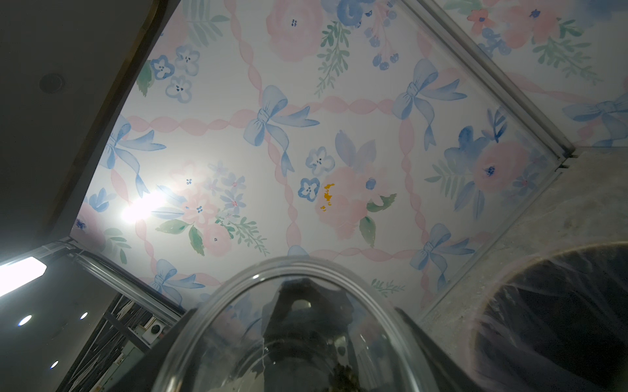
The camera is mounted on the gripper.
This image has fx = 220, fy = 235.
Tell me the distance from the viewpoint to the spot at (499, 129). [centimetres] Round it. About 58 centimetres.
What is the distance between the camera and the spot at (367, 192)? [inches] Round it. Around 23 inches.
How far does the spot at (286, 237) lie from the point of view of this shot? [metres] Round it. Somewhere near 0.61 metres.
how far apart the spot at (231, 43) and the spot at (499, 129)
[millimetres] It's about 708 millimetres.
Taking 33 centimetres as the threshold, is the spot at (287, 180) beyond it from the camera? yes
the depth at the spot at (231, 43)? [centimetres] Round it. Maybe 51 centimetres.
